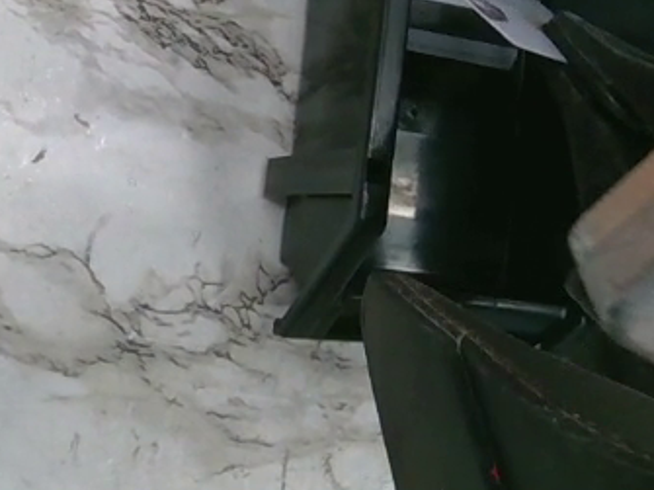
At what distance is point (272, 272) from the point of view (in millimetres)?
325

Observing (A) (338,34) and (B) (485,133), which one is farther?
(B) (485,133)

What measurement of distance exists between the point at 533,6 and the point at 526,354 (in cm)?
23.8

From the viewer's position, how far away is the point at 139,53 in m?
0.30

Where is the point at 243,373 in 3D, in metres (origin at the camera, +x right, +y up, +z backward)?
(-0.033, -0.048, -0.322)

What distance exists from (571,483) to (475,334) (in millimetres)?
33

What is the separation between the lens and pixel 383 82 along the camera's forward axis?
9.97 inches

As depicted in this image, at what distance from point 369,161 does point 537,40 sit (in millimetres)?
70

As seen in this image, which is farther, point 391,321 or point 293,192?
point 293,192

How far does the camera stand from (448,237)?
0.36 metres

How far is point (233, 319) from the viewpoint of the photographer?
12.58 inches

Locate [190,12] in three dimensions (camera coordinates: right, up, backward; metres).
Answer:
(-0.051, 0.086, -0.307)

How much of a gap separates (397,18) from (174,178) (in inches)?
4.01

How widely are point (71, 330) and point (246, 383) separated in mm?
70

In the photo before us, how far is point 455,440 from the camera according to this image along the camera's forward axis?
0.11 m

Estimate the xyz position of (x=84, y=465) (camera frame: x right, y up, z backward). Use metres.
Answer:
(-0.087, -0.079, -0.297)

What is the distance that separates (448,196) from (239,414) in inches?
4.77

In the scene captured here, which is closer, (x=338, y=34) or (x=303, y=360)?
(x=338, y=34)

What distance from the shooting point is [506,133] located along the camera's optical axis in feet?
1.20

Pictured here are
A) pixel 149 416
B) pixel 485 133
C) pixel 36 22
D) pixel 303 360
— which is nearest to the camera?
pixel 36 22

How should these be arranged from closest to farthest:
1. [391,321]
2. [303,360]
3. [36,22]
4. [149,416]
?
1. [391,321]
2. [36,22]
3. [149,416]
4. [303,360]

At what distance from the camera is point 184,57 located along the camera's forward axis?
30.7 cm

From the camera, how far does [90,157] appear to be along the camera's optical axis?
0.961 ft
